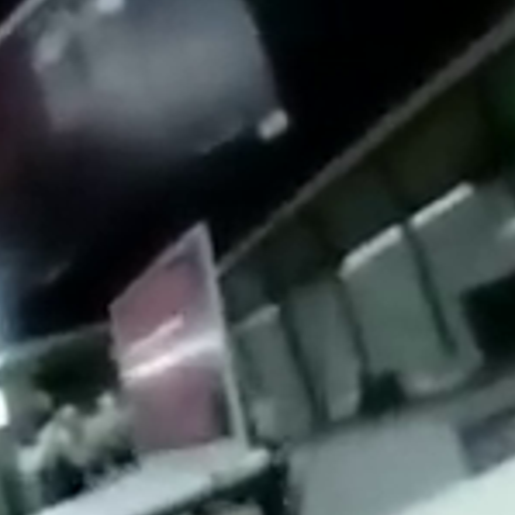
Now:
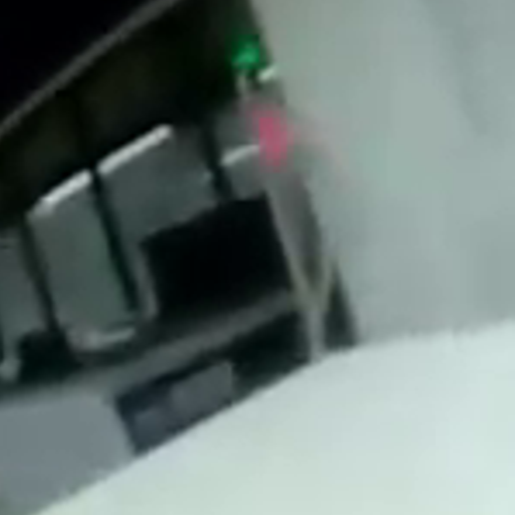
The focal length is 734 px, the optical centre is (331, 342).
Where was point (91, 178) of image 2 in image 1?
[402, 233]
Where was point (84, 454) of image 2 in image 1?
[428, 479]
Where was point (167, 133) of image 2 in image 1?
[469, 190]
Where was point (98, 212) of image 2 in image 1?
[414, 265]
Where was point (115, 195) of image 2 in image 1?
[428, 248]
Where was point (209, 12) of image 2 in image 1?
[501, 74]
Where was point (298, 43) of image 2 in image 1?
out of view
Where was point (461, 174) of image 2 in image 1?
out of view
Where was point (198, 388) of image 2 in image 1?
out of view
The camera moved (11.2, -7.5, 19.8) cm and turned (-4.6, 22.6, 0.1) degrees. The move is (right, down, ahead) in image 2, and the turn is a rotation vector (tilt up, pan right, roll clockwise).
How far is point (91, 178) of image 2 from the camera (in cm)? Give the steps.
In image 1: (402, 233)
Lens distortion: too large to triangulate
Depth by eye ~ 373.7 cm
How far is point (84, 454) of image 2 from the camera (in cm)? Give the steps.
In image 1: (428, 479)
Lens distortion: too large to triangulate
Depth by eye ~ 217.4 cm
